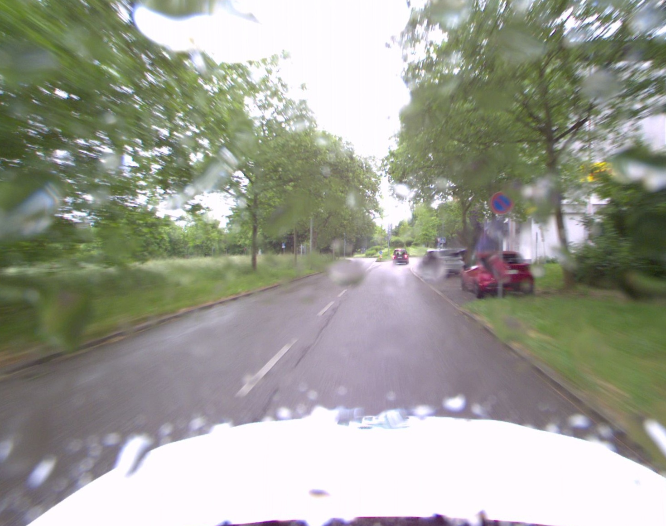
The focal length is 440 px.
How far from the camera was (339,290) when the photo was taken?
17569 millimetres

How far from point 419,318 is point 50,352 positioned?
6699 millimetres

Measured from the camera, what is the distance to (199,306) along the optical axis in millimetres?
12730

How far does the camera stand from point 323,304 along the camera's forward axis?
13.0m

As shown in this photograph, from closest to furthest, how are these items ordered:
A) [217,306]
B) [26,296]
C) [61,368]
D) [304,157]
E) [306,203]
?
[61,368] → [26,296] → [217,306] → [304,157] → [306,203]

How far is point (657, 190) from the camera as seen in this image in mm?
10712

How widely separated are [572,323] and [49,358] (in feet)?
27.2

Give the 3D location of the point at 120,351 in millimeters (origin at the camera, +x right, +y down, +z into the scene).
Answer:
(-3342, 1380, 7342)

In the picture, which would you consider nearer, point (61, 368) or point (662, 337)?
point (662, 337)

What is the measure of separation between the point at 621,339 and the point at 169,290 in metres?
13.2

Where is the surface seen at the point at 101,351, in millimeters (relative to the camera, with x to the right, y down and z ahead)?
(-3711, 1402, 7509)

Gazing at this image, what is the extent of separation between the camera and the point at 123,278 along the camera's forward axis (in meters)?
15.7

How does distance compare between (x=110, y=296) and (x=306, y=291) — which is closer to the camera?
(x=110, y=296)

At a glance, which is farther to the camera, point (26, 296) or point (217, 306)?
point (217, 306)

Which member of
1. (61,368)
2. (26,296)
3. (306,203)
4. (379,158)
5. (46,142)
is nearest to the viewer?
(61,368)

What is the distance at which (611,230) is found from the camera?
1963 centimetres

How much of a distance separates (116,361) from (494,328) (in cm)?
613

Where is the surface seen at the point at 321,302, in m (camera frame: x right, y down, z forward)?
(-0.30, 1.19, 13.58)

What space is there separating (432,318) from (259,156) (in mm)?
15273

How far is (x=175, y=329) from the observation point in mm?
9367

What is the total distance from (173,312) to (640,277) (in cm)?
1484

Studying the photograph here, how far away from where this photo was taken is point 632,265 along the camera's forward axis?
14.4m

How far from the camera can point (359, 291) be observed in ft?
54.6
